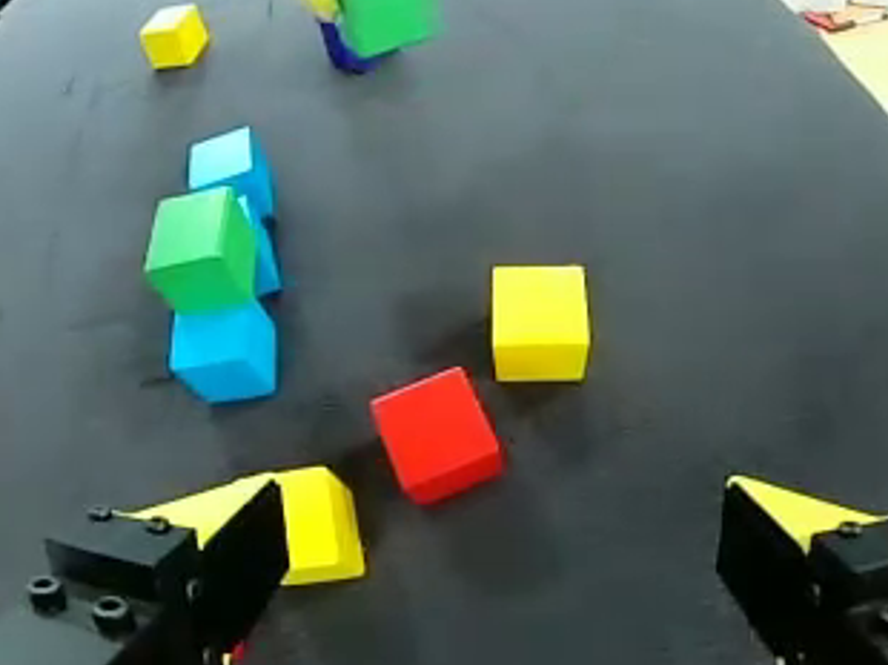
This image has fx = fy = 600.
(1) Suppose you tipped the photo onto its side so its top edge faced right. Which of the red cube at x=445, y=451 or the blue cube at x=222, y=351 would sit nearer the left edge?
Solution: The red cube.
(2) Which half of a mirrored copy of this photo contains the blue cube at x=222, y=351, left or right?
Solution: Right.
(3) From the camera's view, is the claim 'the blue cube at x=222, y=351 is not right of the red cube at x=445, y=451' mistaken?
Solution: No.
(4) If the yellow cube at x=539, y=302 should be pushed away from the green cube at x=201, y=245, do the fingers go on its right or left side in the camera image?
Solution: Left.
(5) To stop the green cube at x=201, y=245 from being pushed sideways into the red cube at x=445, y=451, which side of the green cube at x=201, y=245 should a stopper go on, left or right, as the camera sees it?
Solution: Right.
